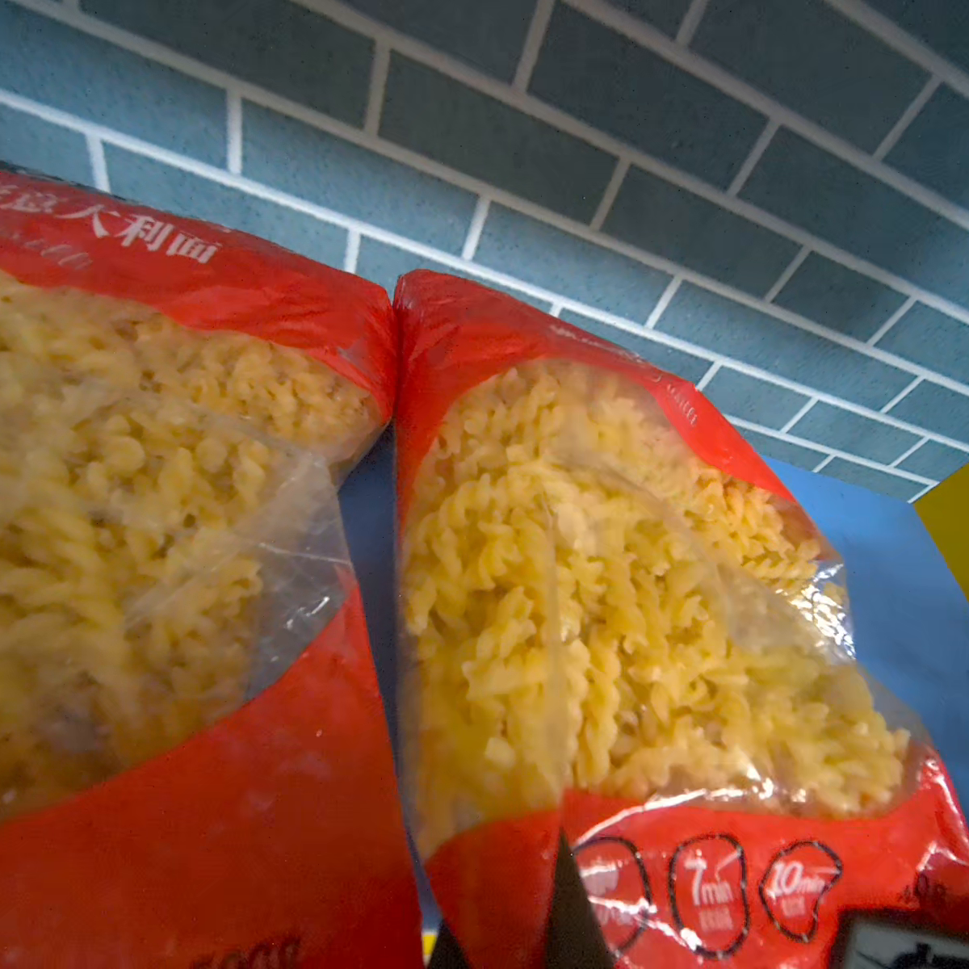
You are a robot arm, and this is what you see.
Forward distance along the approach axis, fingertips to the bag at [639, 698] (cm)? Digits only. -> 2.5
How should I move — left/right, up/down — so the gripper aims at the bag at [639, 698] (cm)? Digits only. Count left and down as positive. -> (-2.7, -0.7)
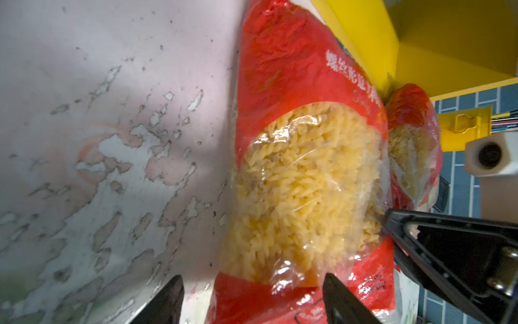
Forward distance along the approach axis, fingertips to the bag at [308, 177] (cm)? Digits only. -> 3.1
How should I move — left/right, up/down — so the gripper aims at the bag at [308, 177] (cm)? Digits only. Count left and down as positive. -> (-3.3, -4.1)
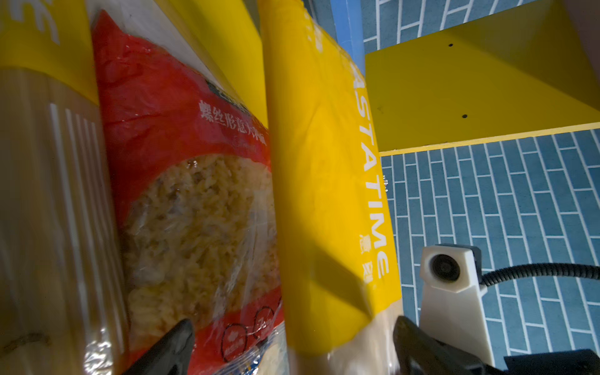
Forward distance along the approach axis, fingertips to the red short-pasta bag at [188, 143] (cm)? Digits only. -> 7.4
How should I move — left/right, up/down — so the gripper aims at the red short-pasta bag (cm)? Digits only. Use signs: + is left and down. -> (6.4, -6.0)
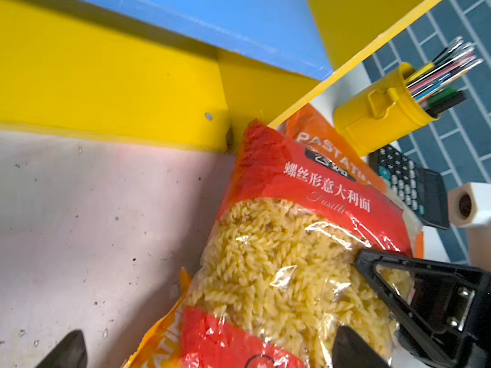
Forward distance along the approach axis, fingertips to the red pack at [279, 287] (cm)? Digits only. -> 9.5
